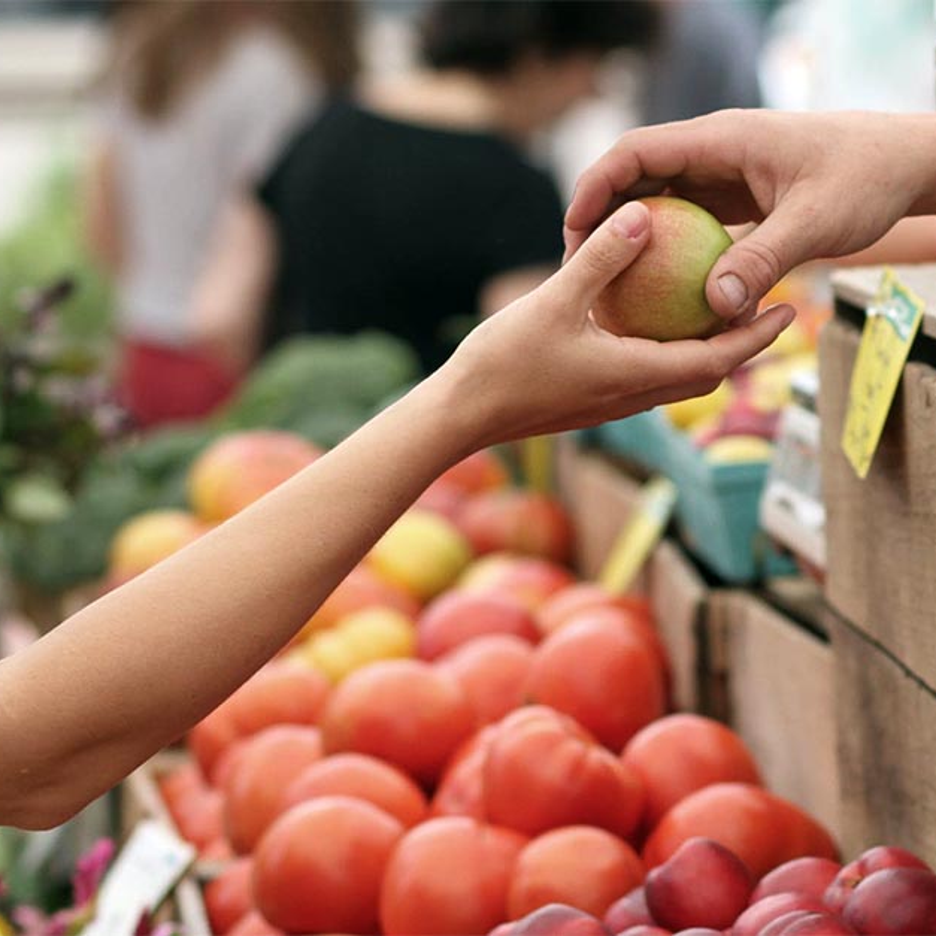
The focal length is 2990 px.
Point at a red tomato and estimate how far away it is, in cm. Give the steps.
Position in the image: (554, 777)
Endpoints: (487, 751), (642, 811)
Size in the image = sqrt((642 - 487)^2 + (811 - 751)^2) = 166 px
True size ≈ 8.9 cm
Distance from the camera = focal length * true size / size in the image = 2990 * 8.9 / 166 = 160.3 cm
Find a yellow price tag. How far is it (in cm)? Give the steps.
Position in the image: (878, 367)
Endpoints: (857, 475), (899, 278)
Size in the image = sqrt((899 - 857)^2 + (475 - 278)^2) = 201 px
True size ≈ 10.1 cm
Distance from the camera = focal length * true size / size in the image = 2990 * 10.1 / 201 = 150.2 cm
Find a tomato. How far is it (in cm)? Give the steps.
Position in the image: (741, 827)
Endpoints: (657, 823), (830, 836)
Size in the image = sqrt((830 - 657)^2 + (836 - 823)^2) = 173 px
True size ≈ 9.3 cm
Distance from the camera = focal length * true size / size in the image = 2990 * 9.3 / 173 = 160.7 cm
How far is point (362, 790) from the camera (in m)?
1.711
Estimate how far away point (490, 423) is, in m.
1.302
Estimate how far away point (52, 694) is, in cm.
127.3
